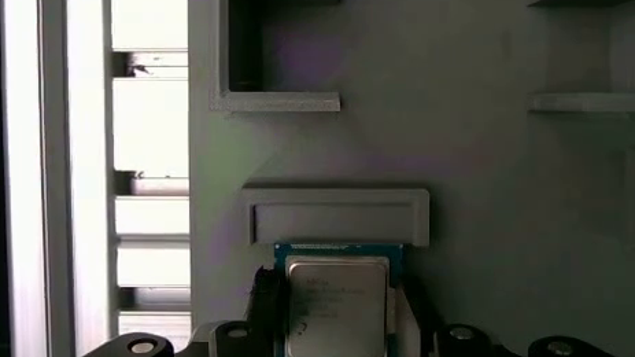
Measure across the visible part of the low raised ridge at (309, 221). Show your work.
Real span ≈ 5.5 cm
Edge pixels: (246, 221), (428, 221)
Apparent span = 428 − 246 = 182 px
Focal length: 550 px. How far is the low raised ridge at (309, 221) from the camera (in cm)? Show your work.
Depth = focal length × real span / apparent span = 550 × 5.5 / 182 = 16.6 cm
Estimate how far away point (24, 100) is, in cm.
18.1
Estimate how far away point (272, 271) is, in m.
0.159
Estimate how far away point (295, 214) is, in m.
0.166
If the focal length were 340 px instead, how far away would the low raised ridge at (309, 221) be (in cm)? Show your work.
Depth = focal length × real span / apparent span = 340 × 5.5 / 182 = 10.3 cm
